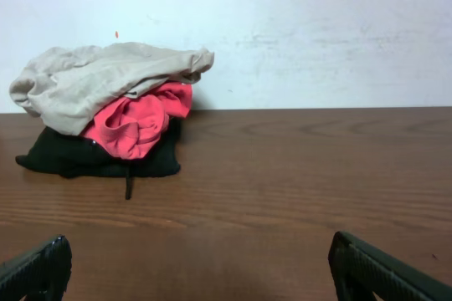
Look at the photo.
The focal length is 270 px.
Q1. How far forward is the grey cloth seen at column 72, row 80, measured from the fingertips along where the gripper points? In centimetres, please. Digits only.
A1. 28.6

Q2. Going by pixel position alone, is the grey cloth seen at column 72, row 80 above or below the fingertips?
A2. above

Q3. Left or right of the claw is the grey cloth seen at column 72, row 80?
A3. left

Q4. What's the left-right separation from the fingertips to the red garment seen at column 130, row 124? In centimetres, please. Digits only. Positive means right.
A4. -8.2

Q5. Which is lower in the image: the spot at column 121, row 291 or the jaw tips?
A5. the spot at column 121, row 291

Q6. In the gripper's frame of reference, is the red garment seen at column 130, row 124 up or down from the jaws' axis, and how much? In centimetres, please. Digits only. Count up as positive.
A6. -5.0

